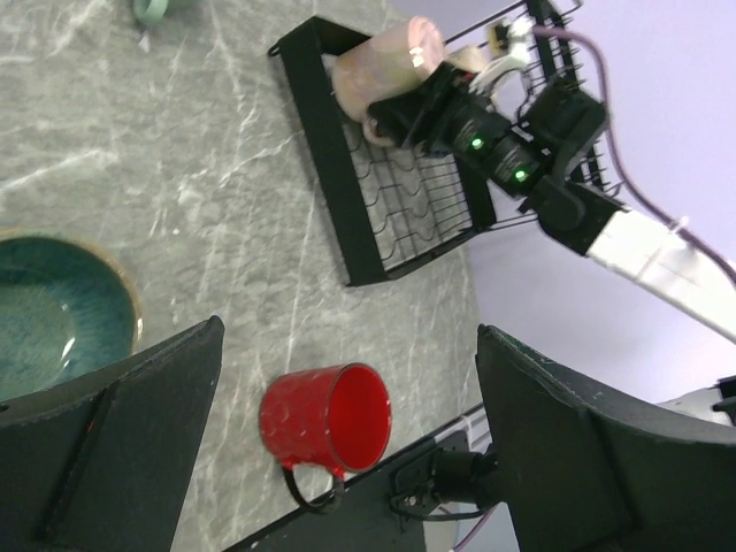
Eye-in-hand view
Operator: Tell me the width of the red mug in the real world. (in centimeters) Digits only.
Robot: 10.9
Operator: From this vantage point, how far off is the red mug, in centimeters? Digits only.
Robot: 34.4
